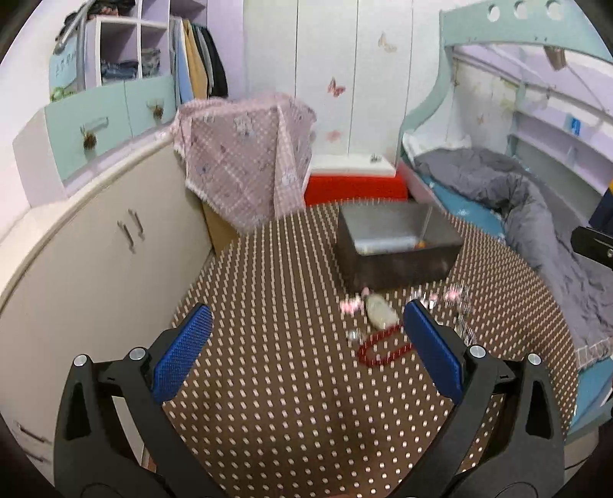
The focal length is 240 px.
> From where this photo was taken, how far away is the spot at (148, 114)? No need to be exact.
Looks like 71 cm.
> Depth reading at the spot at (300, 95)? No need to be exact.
139 cm or so.
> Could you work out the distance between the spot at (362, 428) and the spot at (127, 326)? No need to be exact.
Roughly 73 cm.
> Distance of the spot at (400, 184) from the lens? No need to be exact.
That's 141 cm.
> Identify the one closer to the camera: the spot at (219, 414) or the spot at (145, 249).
It's the spot at (219, 414).
